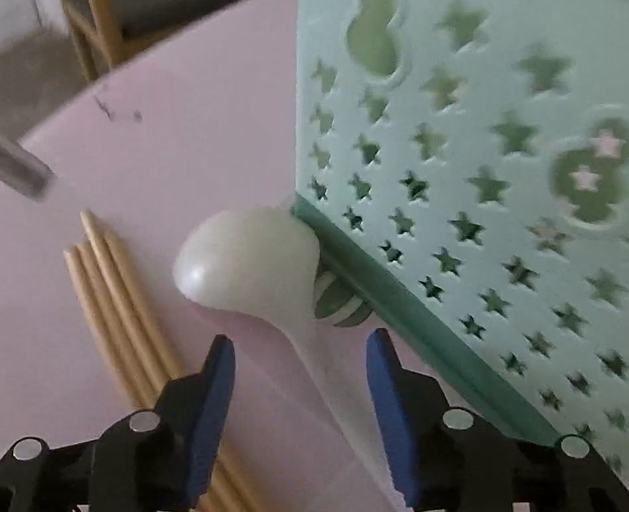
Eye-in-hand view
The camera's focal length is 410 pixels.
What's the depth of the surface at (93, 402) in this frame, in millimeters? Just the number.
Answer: 139
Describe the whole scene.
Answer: A gripper with two blue-padded fingers reaches over a pink surface, with the handle of a white spoon running between the fingers. Thin wooden sticks lie to the left, and a mint green container with star-shaped holes stands to the right. Part of a wooden chair is visible in the background at the top left.
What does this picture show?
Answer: A robot gripper is positioned over a pink tabletop with a white spoon, some wooden sticks and a mint green perforated basket on it.
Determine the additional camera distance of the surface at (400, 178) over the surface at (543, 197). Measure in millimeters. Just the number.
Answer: 31
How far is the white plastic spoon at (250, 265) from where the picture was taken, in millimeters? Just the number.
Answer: 143
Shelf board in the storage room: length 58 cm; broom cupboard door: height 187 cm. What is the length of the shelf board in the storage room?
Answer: The shelf board is 58 cm long.
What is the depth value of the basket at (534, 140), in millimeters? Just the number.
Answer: 64
